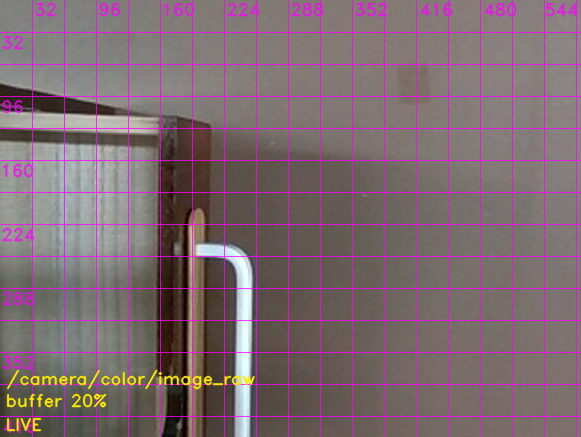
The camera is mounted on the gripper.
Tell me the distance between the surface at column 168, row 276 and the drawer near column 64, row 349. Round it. 4 inches
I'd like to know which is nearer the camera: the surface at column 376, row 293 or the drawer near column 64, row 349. the drawer near column 64, row 349
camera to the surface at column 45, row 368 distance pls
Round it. 19 inches
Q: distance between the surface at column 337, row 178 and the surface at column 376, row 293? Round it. 4 inches
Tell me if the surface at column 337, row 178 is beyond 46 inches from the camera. no
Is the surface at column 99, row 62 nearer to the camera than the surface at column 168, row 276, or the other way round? the surface at column 168, row 276
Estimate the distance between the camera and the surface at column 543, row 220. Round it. 22 inches
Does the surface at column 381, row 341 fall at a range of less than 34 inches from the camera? yes
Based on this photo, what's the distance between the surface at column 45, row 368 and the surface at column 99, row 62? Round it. 10 inches
